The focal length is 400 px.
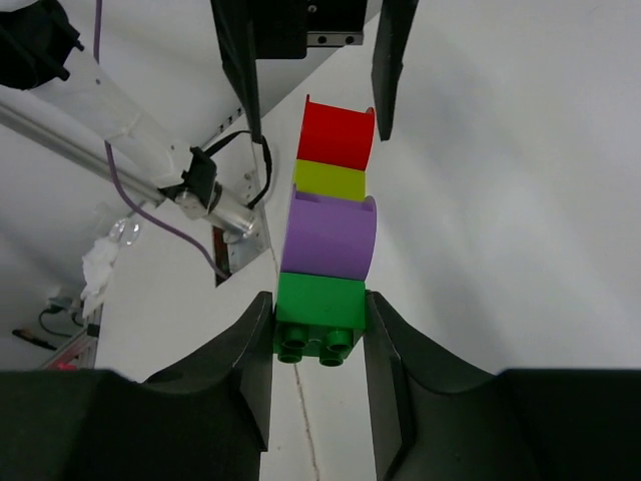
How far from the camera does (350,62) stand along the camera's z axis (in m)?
0.715

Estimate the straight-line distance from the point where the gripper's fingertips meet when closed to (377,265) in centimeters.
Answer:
35.0

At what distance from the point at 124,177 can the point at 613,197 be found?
0.932 metres

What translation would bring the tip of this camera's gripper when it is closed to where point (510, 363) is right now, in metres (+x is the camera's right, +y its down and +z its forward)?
(0.169, 0.086, 0.208)

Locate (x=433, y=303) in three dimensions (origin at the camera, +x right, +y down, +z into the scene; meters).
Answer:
(0.114, 0.063, 0.427)

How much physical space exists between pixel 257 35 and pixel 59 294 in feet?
4.448

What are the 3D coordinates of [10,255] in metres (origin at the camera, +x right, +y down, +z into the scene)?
(-0.918, 0.028, 1.127)

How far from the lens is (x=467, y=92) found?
0.518 meters

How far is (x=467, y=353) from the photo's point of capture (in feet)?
1.258

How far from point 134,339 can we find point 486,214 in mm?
684

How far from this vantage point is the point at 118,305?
2.867 feet

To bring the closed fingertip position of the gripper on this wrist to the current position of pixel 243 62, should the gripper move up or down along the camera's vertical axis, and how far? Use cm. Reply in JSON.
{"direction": "up", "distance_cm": 12.8}

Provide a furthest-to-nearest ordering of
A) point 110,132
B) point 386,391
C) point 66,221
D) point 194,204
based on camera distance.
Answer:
point 66,221 → point 194,204 → point 110,132 → point 386,391

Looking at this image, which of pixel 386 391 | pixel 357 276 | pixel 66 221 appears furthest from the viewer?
pixel 66 221

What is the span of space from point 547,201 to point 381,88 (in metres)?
0.247

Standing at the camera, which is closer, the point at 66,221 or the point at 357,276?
the point at 357,276

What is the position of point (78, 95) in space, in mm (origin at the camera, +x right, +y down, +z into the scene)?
(-275, -165, 430)

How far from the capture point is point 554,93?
440 mm

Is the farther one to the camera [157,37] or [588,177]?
[157,37]

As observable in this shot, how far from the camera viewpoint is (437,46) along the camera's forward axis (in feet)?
1.938

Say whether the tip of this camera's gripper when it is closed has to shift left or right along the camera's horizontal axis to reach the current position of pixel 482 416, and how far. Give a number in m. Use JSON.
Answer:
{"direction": "right", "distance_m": 0.021}

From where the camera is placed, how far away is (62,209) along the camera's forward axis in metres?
1.038

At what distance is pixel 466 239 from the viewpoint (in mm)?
433

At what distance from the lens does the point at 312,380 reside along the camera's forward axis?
1.573 feet

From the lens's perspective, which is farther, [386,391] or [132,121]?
[132,121]

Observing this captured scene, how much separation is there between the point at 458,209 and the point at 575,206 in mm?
118

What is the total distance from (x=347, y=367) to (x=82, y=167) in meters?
0.852
